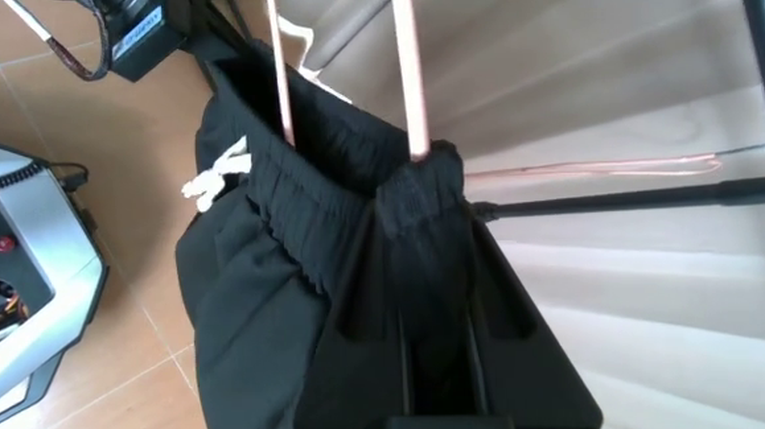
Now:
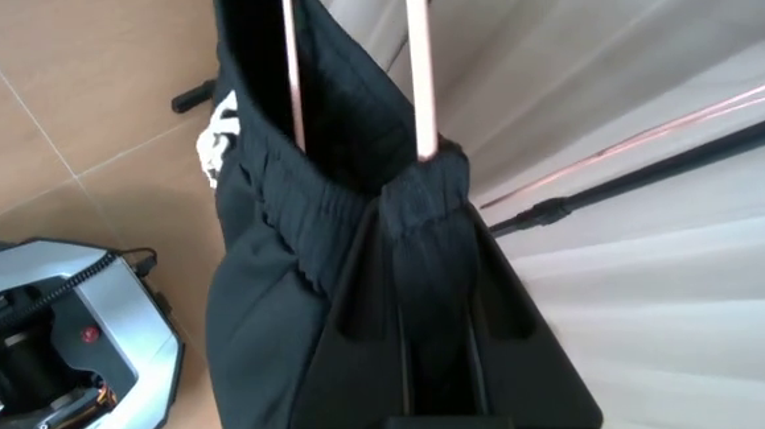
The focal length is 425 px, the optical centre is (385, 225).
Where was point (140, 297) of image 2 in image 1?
[65, 213]
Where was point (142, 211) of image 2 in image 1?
[74, 120]
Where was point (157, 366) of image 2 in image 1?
[77, 285]
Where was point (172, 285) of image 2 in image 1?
[100, 203]
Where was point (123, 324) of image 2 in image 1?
[43, 238]
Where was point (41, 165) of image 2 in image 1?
out of view
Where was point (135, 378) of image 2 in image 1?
[51, 294]
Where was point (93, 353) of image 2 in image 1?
[5, 263]
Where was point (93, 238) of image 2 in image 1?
[15, 140]
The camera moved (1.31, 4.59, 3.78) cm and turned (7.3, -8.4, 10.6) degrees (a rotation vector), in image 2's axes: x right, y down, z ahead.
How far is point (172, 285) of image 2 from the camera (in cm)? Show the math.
In image 1: (100, 203)
Lens distortion: small
Without the rotation = (100, 203) rotated by (-7.3, 8.4, -10.6) degrees = (186, 300)
Parallax in y = 300 - 285 = 15 px
Pixels from centre = 300 - 225 = 75 px
Depth = (focal length * move down - pixels from centre * move ahead) / parallax = (425 * 4.59 - 75 * 3.78) / 15 = (1950.75 - 283.5) / 15 = 1667.25 / 15 = 111.2 cm
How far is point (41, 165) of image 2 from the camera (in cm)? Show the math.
In image 1: out of view, so can't triangulate
Depth: about 103.1 cm
